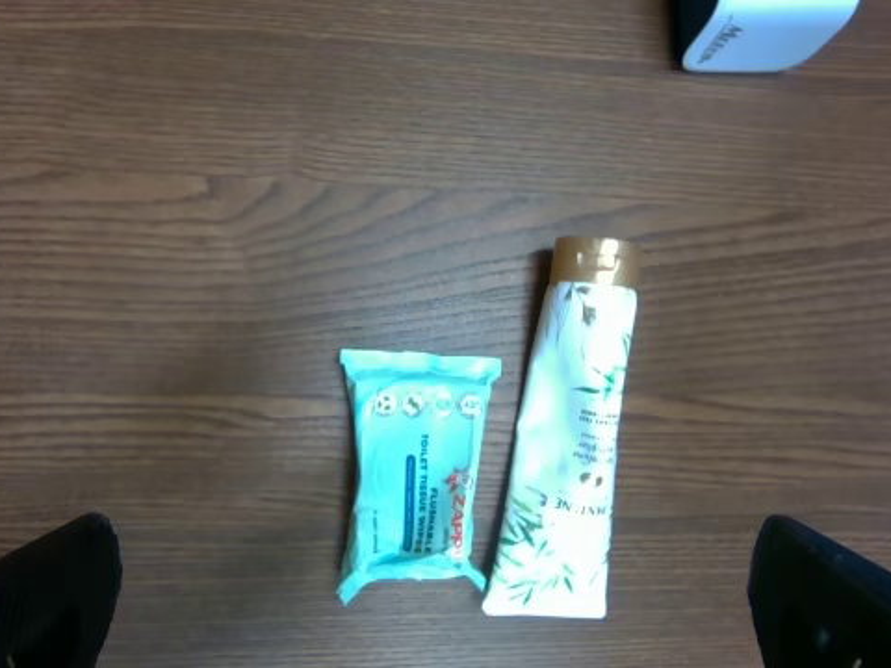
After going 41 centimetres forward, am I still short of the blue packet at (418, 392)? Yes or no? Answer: No.
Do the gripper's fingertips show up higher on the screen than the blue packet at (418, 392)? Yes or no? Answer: No.
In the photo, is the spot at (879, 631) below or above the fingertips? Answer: Below.
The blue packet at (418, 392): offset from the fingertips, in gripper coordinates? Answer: Left: 0.3 centimetres, down: 9.5 centimetres, forward: 20.3 centimetres.
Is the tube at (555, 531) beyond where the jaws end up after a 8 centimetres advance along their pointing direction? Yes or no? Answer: Yes.
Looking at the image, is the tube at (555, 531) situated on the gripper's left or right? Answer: Right.
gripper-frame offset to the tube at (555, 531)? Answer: Right: 6.9 centimetres, down: 15.9 centimetres, forward: 16.8 centimetres.
